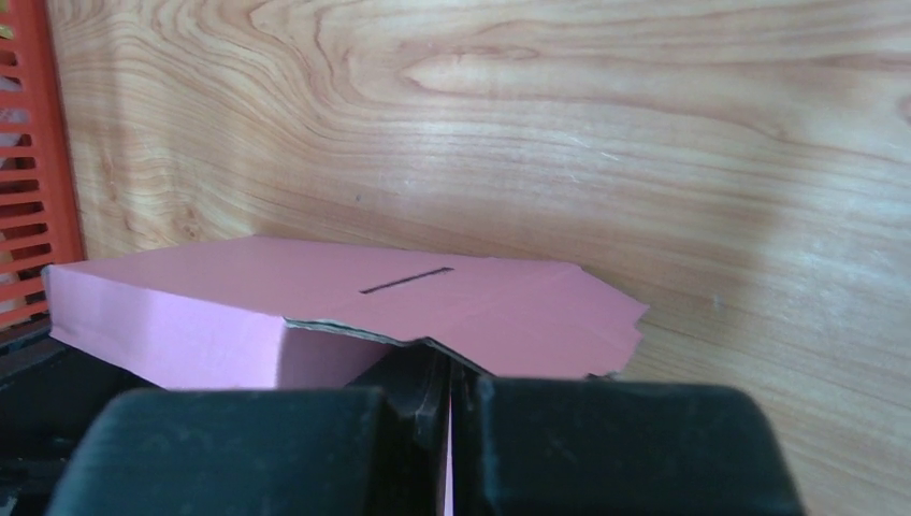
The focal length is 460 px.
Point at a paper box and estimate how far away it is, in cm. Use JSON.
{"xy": [257, 312], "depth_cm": 9.2}
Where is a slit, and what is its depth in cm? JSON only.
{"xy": [444, 269], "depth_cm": 13.6}
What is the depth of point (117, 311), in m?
0.124
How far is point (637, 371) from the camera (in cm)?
13.1
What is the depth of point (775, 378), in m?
0.113
